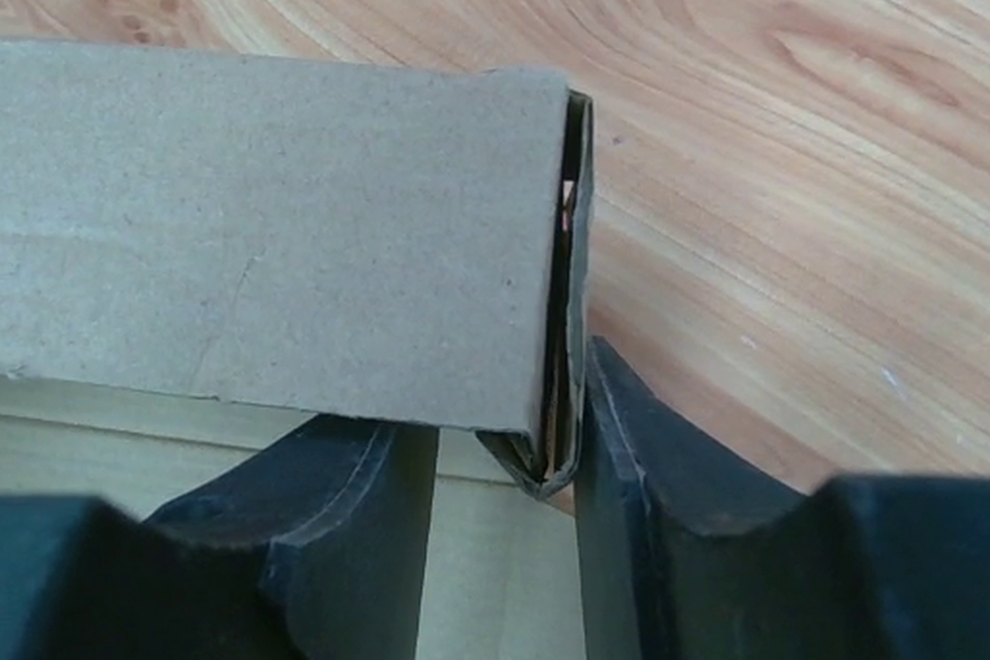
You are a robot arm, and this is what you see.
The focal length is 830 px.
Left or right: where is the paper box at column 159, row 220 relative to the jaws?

Left.

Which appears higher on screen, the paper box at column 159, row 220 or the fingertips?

The paper box at column 159, row 220.

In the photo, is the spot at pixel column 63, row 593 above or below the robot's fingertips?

Below.

